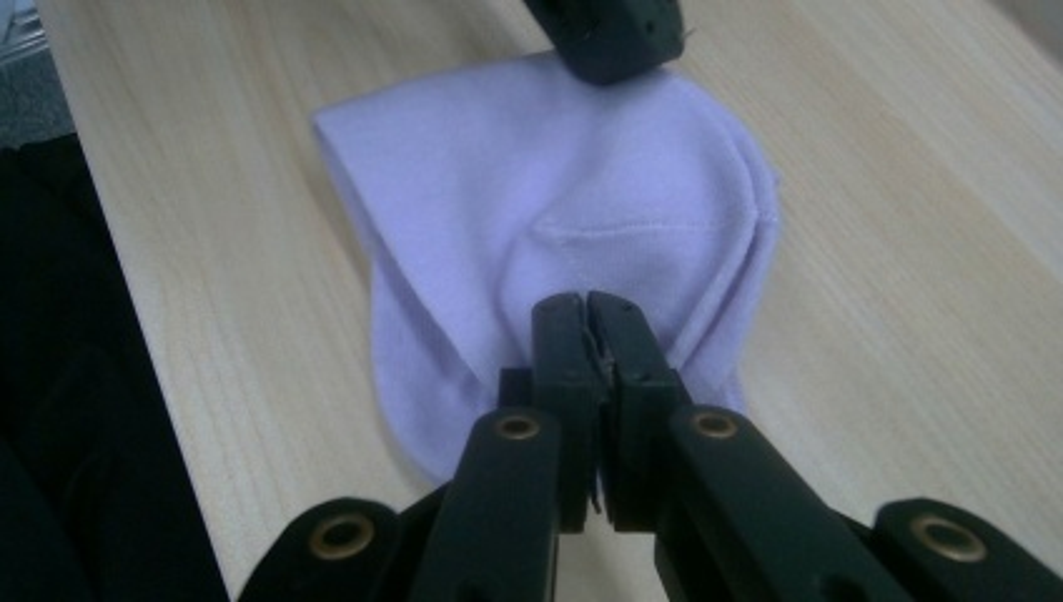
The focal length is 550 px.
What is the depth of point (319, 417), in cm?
11.6
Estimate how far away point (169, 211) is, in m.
0.133
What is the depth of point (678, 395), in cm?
7.1
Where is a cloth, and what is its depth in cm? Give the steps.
Location: (532, 184)
Edge pixels: (372, 292), (773, 199)
Size in the image = √((773 − 372)² + (292 − 199)²) = 412 px
Real size ≈ 7.3 cm
Depth = focal length × real size / size in the image = 550 × 7.3 / 412 = 9.7 cm
